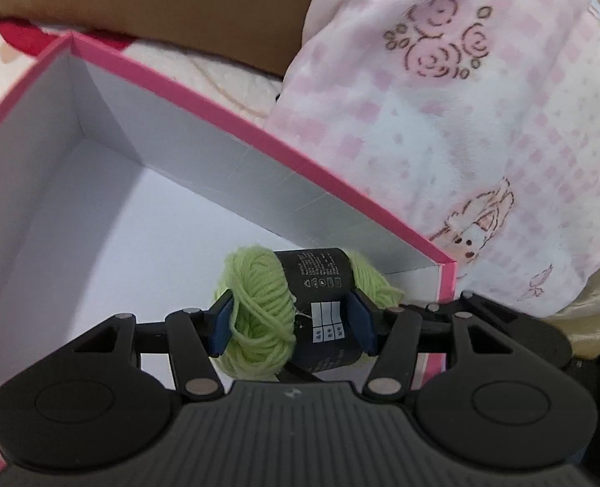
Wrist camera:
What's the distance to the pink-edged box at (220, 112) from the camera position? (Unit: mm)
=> 135 millimetres
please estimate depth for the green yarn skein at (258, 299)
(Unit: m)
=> 0.136 metres
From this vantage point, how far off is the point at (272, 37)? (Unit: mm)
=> 205 millimetres
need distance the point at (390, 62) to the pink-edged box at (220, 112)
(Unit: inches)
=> 4.6 inches
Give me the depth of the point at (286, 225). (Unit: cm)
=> 22.7 centimetres
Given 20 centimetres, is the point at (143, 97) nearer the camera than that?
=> yes
